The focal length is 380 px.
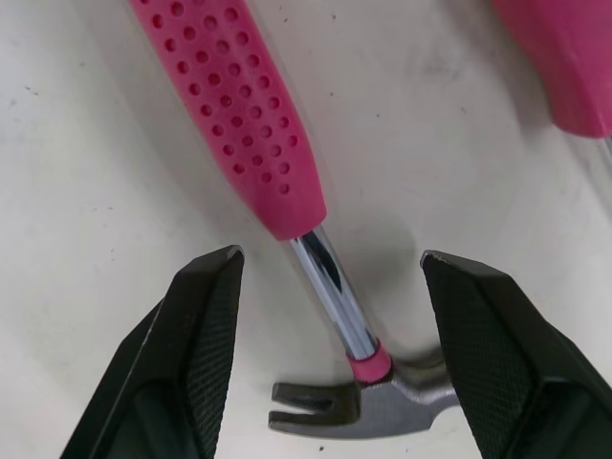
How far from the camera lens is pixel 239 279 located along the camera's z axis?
0.336ft

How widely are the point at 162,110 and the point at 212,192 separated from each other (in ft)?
0.08

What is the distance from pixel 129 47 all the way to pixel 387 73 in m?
0.06

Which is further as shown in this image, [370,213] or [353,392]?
[353,392]

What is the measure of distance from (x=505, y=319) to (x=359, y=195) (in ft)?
0.16

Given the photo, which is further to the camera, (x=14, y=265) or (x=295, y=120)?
(x=14, y=265)

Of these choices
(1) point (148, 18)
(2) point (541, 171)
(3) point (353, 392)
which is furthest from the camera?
(3) point (353, 392)

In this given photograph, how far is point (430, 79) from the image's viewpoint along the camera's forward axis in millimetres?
89

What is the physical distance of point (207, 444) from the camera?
0.07 m

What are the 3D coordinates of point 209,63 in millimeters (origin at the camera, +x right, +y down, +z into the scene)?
(-20, -36, 78)

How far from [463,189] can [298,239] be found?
0.151 feet

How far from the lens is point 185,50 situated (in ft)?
0.25

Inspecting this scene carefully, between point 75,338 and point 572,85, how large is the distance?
0.15 m

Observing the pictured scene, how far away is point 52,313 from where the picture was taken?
0.383 feet

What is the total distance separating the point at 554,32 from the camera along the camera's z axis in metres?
0.07

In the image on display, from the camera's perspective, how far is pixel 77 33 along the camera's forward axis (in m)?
0.08

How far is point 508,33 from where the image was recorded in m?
0.08

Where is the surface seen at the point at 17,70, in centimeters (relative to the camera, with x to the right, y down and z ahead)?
(-6.7, -3.8, 8.7)

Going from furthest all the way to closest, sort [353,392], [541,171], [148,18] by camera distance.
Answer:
[353,392]
[541,171]
[148,18]

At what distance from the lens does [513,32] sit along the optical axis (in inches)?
3.15

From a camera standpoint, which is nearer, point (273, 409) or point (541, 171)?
point (541, 171)

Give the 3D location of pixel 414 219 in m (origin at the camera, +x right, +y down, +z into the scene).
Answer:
(0.030, -0.004, 0.103)

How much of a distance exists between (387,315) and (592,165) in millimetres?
69
